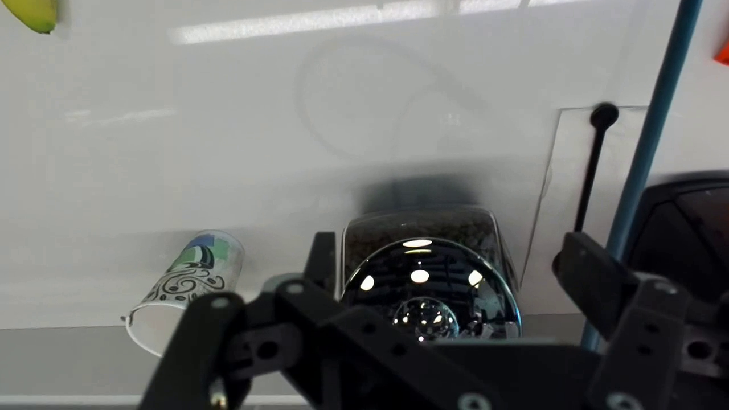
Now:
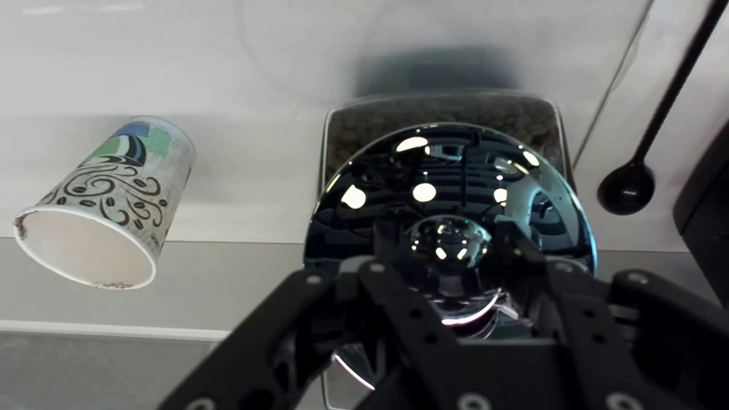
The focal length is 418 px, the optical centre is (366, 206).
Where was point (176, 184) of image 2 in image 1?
[233, 279]
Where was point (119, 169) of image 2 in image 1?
[198, 272]
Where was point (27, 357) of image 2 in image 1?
out of view
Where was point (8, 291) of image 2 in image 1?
[89, 372]
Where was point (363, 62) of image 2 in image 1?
[366, 188]
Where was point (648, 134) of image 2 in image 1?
[577, 225]
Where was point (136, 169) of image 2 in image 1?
[209, 271]
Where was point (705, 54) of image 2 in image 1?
[599, 173]
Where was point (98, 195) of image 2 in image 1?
[186, 291]
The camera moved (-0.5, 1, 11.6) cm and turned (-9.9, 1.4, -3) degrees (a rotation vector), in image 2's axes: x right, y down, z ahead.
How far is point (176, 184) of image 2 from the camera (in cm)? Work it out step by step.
Match in image 1: (233, 279)
Lens distortion: small
Corrected for the turn = (233, 279) rotated by (9.9, -1.4, 3) degrees = (222, 199)
Shift in x = 222 - 176 = 46 px
Pixels from centre = 222 - 366 = -144 px
Depth = (focal length × move right - pixels from centre × move ahead) / shift = (418 × (-0.5) - (-144) × 11.6) / 46 = (-209 - (-1670.4)) / 46 = 1461.4 / 46 = 31.8 cm
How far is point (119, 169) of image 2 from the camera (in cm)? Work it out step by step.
Match in image 1: (198, 272)
Lens distortion: small
Corrected for the turn = (198, 272) rotated by (9.9, -1.4, 3) degrees = (186, 190)
Shift in x = 186 - 119 = 67 px
Pixels from centre = 186 - 366 = -180 px
Depth = (focal length × move right - pixels from centre × move ahead) / shift = (418 × (-0.5) - (-180) × 11.6) / 67 = (-209 - (-2088)) / 67 = 1879 / 67 = 28.0 cm
